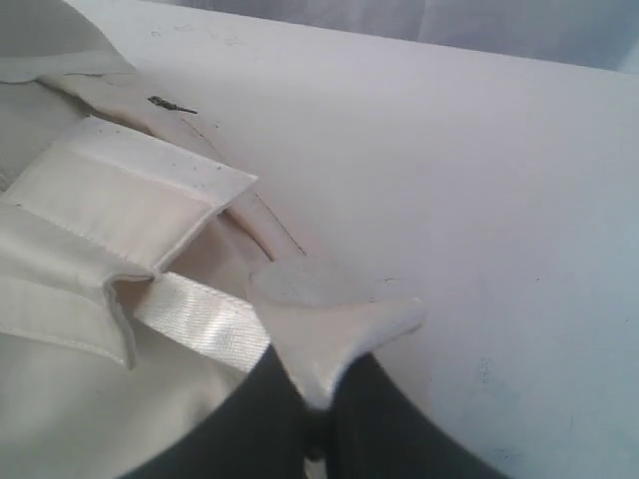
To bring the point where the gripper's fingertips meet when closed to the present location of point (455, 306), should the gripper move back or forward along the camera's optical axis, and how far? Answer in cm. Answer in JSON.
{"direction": "forward", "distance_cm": 24.2}

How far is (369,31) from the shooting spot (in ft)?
1.77

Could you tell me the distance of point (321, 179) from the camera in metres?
0.40

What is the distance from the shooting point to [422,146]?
421 mm

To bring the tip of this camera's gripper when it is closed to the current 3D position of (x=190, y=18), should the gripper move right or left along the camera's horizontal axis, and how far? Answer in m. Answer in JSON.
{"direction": "left", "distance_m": 0.121}

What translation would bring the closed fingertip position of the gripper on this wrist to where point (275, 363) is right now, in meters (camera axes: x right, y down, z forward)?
(-0.007, -0.005, -0.031)

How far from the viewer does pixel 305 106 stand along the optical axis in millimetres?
432

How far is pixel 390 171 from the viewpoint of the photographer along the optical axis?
16.11 inches

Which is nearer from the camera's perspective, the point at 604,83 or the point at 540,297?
the point at 540,297

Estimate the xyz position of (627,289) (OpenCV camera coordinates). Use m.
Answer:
(0.230, 0.054, 0.371)

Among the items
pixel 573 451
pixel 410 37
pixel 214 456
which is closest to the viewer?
pixel 214 456

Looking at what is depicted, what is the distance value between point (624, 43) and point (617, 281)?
11.51 inches

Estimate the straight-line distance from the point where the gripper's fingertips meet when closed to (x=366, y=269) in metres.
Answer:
0.26

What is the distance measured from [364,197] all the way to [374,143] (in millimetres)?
53

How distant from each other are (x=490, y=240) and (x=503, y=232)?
0.01 meters

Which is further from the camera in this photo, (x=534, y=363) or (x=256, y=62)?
(x=256, y=62)

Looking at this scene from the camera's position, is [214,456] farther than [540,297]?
No

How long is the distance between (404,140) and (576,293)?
0.586ft

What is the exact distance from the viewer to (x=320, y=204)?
1.293 feet

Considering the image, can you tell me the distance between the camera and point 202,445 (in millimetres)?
64

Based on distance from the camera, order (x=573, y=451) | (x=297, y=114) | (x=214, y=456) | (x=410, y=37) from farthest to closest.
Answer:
(x=410, y=37), (x=297, y=114), (x=573, y=451), (x=214, y=456)

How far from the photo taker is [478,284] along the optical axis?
0.37 metres

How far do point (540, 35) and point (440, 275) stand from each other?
0.32 m

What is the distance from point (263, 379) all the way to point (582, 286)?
354mm

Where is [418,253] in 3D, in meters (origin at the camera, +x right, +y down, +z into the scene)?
(0.077, 0.028, 0.379)

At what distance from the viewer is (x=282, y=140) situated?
41.6 centimetres

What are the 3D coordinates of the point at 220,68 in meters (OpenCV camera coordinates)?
(-0.089, -0.135, 0.446)
